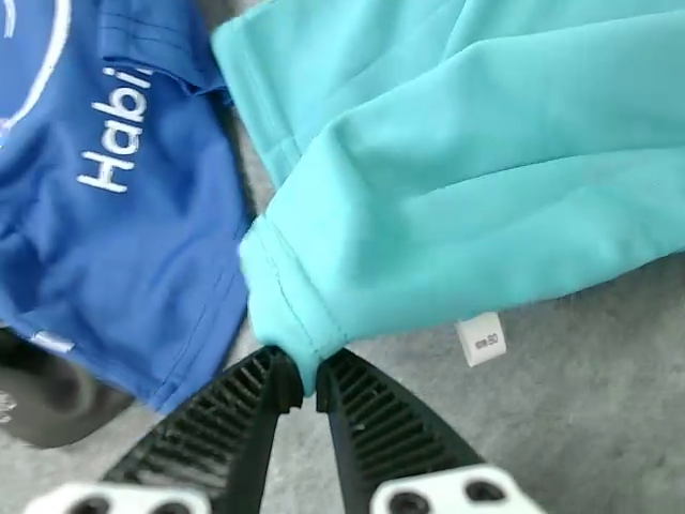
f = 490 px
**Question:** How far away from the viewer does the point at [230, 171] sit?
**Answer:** Approx. 23.0 cm

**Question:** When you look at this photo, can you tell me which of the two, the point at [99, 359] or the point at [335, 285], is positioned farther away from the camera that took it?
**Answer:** The point at [99, 359]

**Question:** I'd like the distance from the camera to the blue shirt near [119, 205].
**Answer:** Approx. 22.9 cm

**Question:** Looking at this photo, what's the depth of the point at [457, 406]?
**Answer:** Approx. 20.9 cm

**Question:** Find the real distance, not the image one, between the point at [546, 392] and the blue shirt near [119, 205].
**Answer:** Approx. 20.6 cm

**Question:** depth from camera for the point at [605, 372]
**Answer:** Approx. 19.6 cm

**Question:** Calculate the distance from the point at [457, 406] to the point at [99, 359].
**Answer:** Approx. 16.5 cm

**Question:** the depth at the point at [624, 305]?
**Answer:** Approx. 19.6 cm

